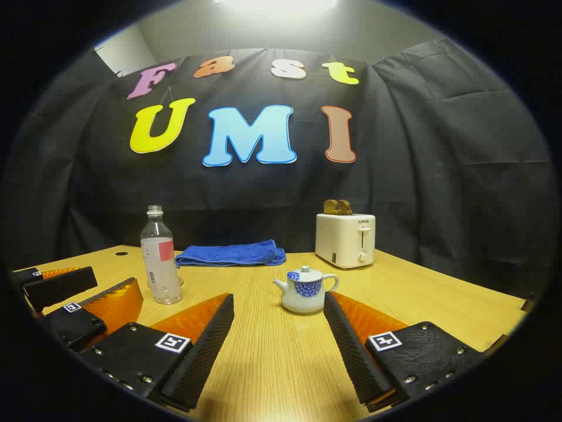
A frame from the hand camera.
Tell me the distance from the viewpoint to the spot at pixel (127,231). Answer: Looks like 553 mm.
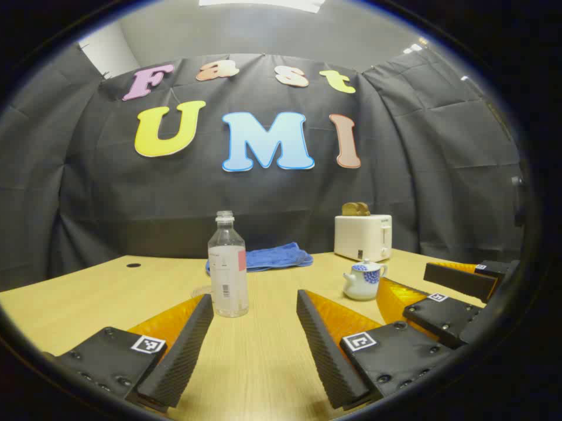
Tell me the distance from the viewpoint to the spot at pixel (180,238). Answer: Looks like 602 mm.
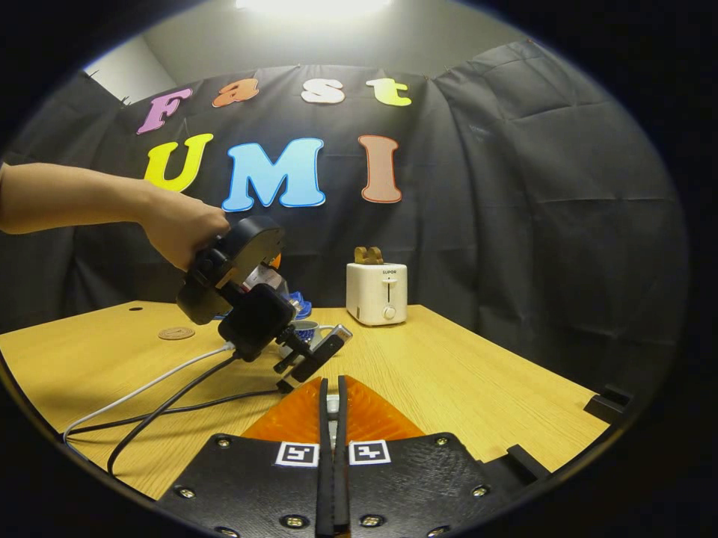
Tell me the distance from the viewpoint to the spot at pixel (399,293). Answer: Looks like 571 mm.
